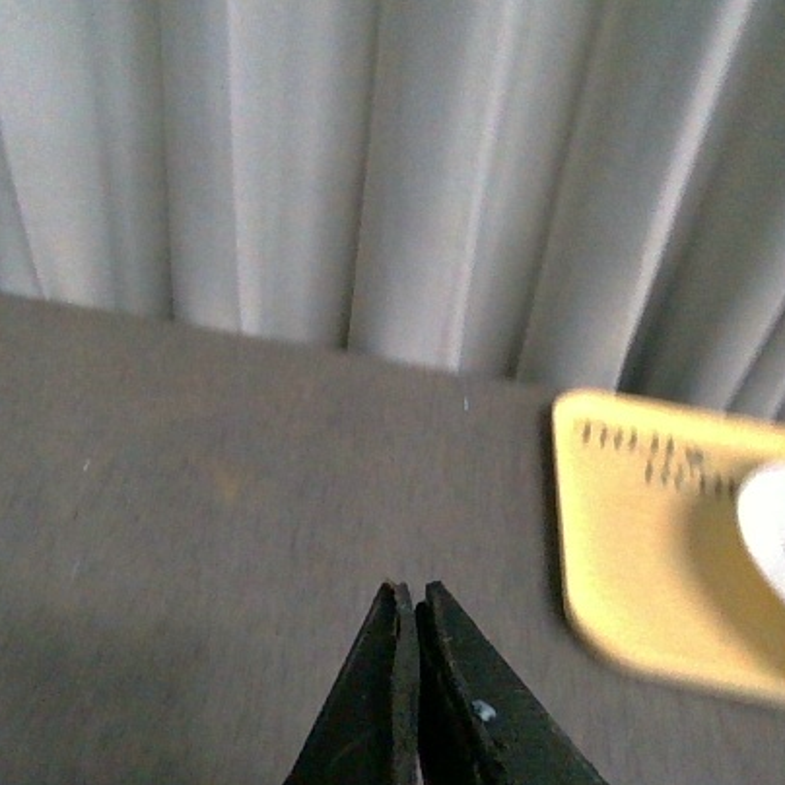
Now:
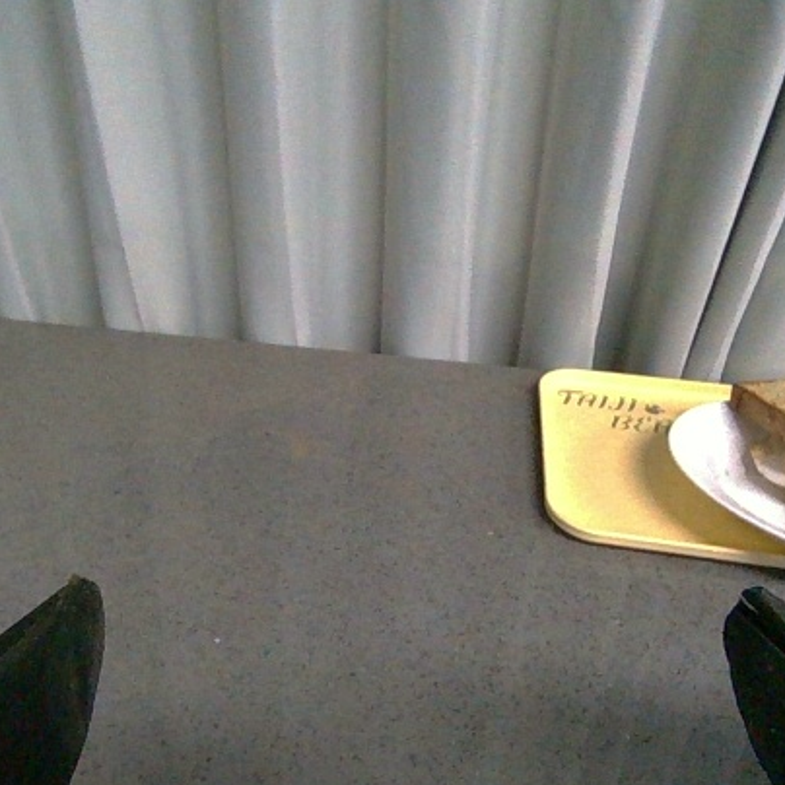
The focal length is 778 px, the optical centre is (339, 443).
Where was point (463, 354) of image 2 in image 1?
[453, 356]
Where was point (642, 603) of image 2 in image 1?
[705, 784]
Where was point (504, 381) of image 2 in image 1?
[505, 401]
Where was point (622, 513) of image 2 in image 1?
[667, 622]
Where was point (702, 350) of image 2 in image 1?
[757, 379]
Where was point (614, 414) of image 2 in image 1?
[648, 461]
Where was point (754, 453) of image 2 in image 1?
out of view
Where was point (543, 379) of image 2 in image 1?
[557, 404]
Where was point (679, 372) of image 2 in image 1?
[723, 403]
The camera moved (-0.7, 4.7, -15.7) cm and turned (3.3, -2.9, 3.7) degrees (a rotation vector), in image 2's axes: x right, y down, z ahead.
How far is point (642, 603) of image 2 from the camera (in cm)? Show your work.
Same point in image 1: (705, 784)
Lens distortion: small
With the camera's turn undone = (705, 784) rotated by (-3.3, 2.9, -3.7) degrees = (789, 822)
Shift in y = 822 − 603 = 219 px
Pixels from centre = 822 − 443 = 379 px
Depth = (focal length × move down − pixels from centre × move ahead) / shift = (778 × 4.7 − 379 × (-15.7)) / 219 = (3656.6 − (-5950.3)) / 219 = 9606.9 / 219 = 43.9 cm
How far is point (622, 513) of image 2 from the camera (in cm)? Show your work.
Same point in image 1: (667, 622)
Lens distortion: small
With the camera's turn undone = (667, 622) rotated by (-3.3, 2.9, -3.7) degrees = (733, 651)
Shift in y = 651 − 513 = 138 px
Pixels from centre = 651 − 443 = 208 px
Depth = (focal length × move down − pixels from centre × move ahead) / shift = (778 × 4.7 − 208 × (-15.7)) / 138 = (3656.6 − (-3265.6)) / 138 = 6922.2 / 138 = 50.2 cm
